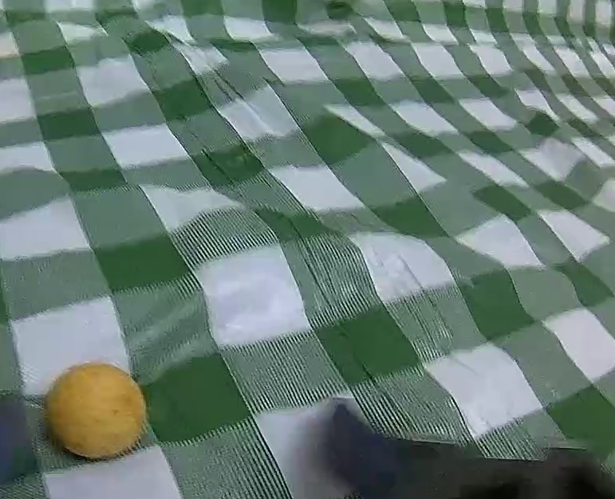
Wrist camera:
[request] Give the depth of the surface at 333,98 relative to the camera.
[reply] about 33.4 centimeters
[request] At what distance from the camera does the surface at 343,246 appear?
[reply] about 22.0 centimeters
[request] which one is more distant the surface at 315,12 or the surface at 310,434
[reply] the surface at 315,12
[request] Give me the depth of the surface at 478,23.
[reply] about 51.1 centimeters
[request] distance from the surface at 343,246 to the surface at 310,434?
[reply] about 8.2 centimeters
